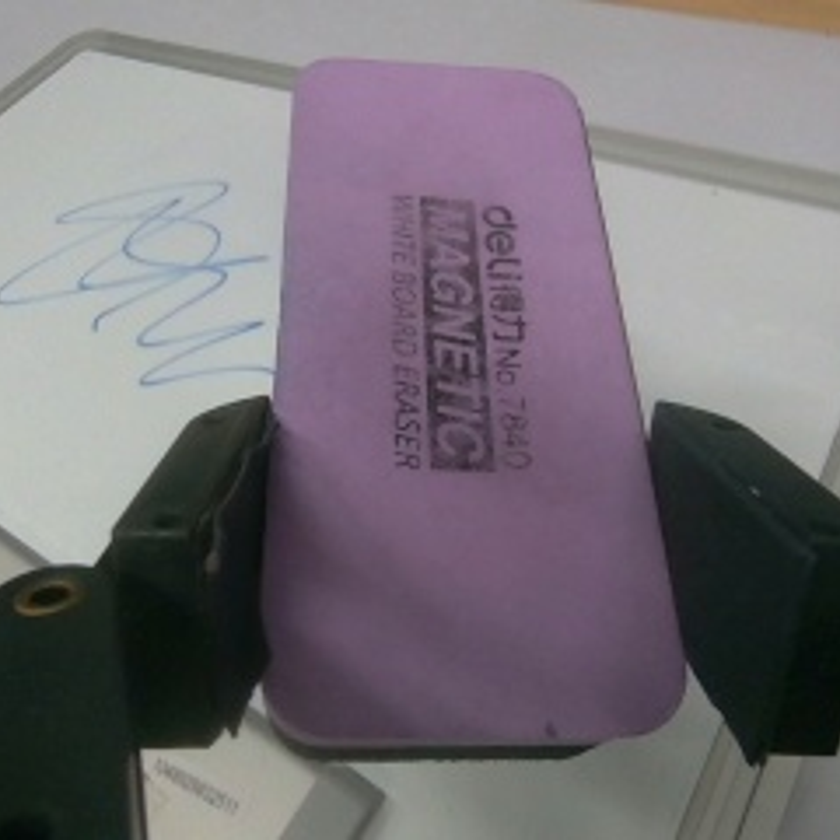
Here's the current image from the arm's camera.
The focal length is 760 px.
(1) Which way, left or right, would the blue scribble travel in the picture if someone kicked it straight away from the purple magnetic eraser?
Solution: left
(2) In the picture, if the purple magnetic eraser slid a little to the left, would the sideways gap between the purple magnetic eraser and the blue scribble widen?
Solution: no
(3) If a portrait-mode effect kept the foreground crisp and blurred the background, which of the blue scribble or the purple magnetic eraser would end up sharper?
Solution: the purple magnetic eraser
